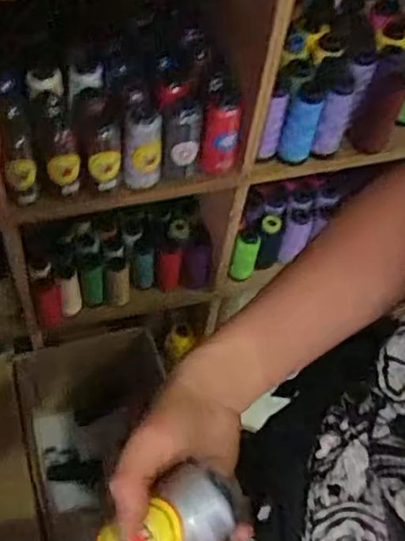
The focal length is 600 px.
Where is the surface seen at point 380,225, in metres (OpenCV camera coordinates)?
(0.107, -0.028, 0.400)

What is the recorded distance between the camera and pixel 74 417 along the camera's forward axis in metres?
1.190

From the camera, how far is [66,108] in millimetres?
734

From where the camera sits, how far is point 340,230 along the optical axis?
1.331ft

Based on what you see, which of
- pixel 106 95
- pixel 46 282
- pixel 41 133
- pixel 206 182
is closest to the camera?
pixel 41 133

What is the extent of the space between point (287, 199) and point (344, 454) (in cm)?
75.2

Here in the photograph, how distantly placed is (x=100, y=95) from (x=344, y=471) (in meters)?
0.555

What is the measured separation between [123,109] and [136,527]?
0.552m

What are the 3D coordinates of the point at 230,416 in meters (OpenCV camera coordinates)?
(0.015, 0.093, 0.384)

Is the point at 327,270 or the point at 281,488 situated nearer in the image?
the point at 327,270

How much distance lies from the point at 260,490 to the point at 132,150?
438mm

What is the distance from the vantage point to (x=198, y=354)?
15.48 inches

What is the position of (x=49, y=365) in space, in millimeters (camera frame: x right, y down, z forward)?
(-292, 179, 1089)

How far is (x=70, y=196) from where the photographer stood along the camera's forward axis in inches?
30.66

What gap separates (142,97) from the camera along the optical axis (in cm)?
76.1

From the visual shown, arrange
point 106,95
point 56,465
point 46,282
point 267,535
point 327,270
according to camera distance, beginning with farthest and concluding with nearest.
point 56,465, point 46,282, point 106,95, point 267,535, point 327,270

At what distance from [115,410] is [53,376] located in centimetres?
16.5

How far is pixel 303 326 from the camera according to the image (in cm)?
40.3

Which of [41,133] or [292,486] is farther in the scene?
[41,133]

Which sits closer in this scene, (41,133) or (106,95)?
(41,133)

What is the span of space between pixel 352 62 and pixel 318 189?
11.46 inches

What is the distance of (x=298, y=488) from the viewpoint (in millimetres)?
505

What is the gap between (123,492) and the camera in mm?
326
